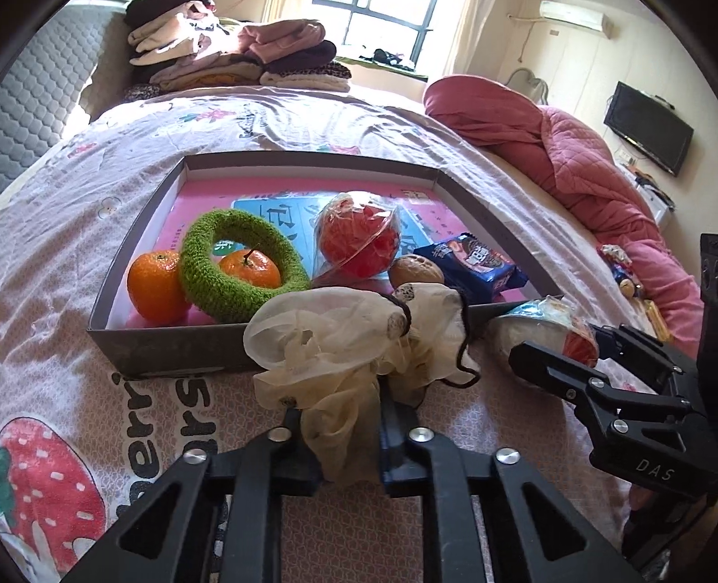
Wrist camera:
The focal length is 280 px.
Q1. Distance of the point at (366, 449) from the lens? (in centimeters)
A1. 8

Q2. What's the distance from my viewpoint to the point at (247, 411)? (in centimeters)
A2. 11

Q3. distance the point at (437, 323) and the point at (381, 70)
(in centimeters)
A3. 304

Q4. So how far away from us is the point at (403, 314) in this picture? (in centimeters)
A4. 9

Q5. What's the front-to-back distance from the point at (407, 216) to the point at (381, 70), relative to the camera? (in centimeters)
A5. 189

